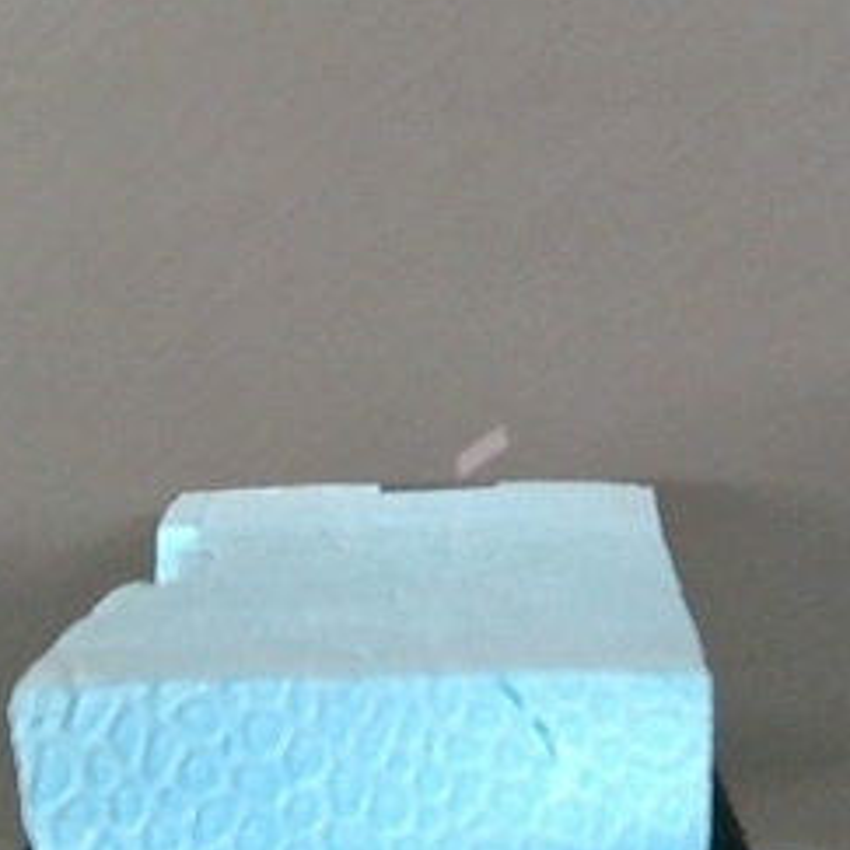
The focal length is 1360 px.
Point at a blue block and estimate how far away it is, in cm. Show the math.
Position in the image: (365, 778)
Opposite edges: (26, 815), (708, 815)
Span in pixels = 708 − 26 = 682 px
True span ≈ 5.6 cm
Depth = focal length × true span / span in pixels = 1360 × 5.6 / 682 = 11.2 cm
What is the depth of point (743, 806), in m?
0.199
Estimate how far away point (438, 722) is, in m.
0.108
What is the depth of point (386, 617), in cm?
12.4
